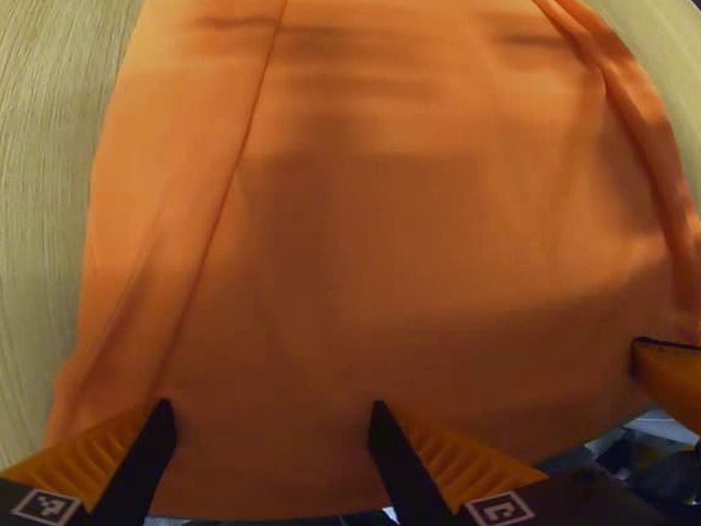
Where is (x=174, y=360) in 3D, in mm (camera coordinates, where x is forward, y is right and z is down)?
(133, -65, 43)

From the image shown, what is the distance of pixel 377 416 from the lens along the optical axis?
0.139m

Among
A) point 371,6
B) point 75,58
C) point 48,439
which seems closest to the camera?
point 48,439

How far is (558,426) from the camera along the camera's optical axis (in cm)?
16.6

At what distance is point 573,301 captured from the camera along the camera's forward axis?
0.175 m

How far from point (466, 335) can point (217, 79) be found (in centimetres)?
16.3

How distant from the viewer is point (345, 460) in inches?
5.68

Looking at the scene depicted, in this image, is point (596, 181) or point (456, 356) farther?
point (596, 181)

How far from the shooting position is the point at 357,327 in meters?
0.150

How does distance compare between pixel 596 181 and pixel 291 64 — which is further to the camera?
pixel 596 181

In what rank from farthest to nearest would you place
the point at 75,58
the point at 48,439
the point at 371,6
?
the point at 371,6
the point at 75,58
the point at 48,439

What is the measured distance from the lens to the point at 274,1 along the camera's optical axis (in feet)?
0.509

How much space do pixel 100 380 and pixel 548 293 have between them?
19.9 cm

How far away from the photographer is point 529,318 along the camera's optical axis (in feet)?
0.549

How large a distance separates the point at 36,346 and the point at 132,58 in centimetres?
15.7

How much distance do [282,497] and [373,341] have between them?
3.36 inches

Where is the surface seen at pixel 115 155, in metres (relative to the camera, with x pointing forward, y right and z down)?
(0.138, -0.097, -0.052)

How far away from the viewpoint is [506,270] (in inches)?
6.58

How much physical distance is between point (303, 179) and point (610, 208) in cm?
17.3

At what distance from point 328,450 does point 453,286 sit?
0.091m

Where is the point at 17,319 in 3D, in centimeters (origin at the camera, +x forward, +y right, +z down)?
(12.2, -13.9, 3.0)

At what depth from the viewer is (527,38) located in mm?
190

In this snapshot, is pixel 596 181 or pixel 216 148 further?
pixel 596 181
